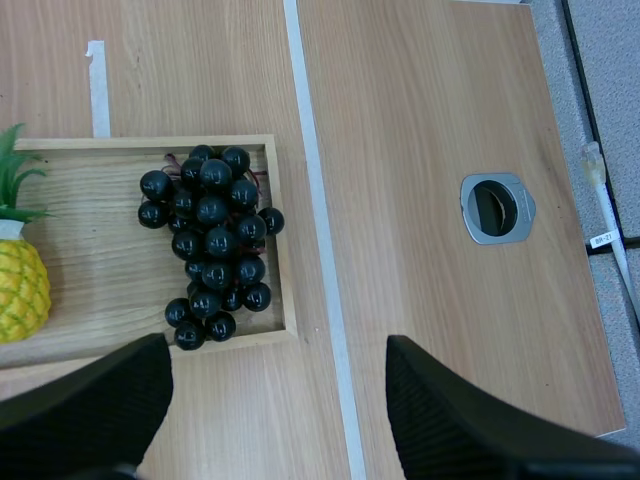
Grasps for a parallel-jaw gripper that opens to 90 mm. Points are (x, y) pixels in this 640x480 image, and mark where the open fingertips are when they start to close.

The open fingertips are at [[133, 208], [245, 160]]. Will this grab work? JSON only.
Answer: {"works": false, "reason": "off_balance"}

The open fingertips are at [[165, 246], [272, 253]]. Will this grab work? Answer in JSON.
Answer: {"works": true}

